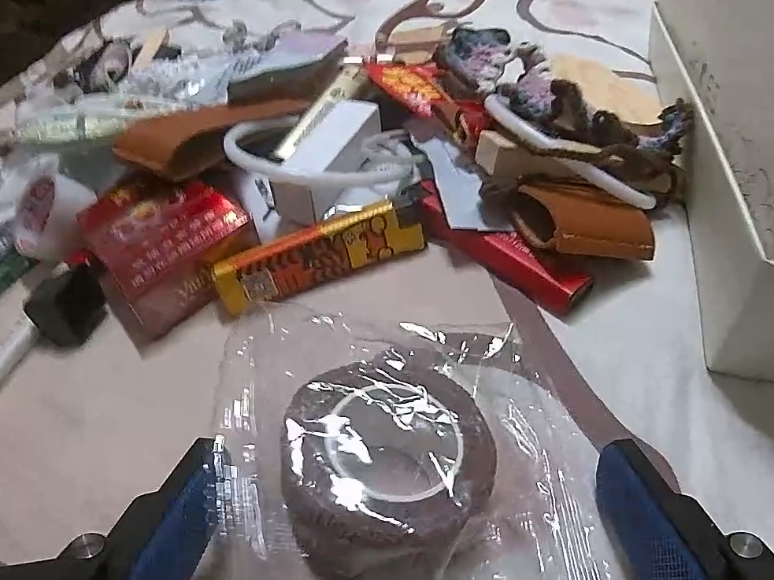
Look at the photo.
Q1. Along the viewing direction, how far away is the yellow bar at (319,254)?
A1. 16.6 cm.

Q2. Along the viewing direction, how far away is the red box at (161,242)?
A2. 16.1 cm.

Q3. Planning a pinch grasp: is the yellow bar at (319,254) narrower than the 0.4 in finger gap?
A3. No.

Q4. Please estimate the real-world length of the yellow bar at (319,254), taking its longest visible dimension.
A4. 7.6 cm.

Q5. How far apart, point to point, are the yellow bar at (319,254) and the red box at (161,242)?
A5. 6.1 cm.

